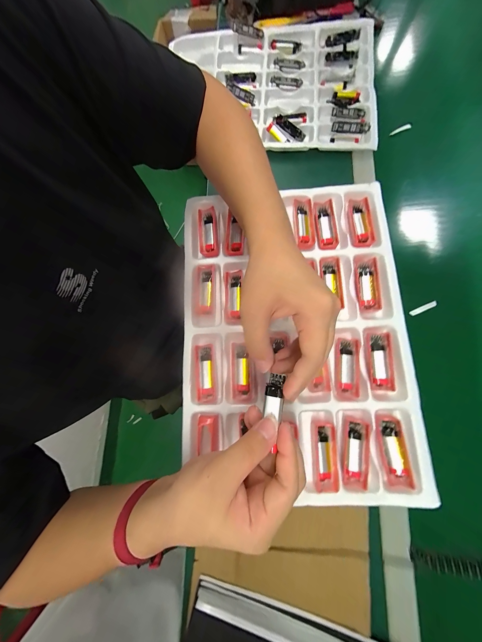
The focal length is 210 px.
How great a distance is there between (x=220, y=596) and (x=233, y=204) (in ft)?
1.745

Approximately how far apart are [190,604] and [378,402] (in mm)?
398

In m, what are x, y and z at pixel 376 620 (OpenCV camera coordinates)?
(0.194, 0.428, 0.306)

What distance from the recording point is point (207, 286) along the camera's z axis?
338 millimetres

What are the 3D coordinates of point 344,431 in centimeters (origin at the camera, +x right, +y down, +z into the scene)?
(14.3, 15.4, 29.8)

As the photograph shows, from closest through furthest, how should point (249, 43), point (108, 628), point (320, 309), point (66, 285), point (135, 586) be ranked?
point (320, 309) → point (66, 285) → point (108, 628) → point (135, 586) → point (249, 43)

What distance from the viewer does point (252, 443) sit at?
173mm

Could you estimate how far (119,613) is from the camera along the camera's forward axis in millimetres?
322

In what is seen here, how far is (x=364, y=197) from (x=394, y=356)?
0.250 metres

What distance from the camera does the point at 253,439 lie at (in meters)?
0.175

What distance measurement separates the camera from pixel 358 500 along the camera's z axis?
26.9 cm

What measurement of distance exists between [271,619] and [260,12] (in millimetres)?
1209

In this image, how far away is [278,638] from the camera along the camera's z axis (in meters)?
0.281

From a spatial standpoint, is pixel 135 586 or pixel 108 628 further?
pixel 135 586

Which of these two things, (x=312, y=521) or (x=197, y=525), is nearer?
(x=197, y=525)

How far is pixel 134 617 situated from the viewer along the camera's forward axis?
0.322m

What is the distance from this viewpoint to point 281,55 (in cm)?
48.5

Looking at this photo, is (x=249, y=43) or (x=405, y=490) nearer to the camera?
(x=405, y=490)

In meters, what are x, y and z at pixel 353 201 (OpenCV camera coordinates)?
(0.182, -0.192, 0.345)

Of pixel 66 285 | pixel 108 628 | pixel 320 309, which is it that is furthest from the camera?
pixel 108 628

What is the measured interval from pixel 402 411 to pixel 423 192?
1.344m

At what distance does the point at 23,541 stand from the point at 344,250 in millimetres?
520

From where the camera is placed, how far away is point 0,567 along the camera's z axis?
21.4cm
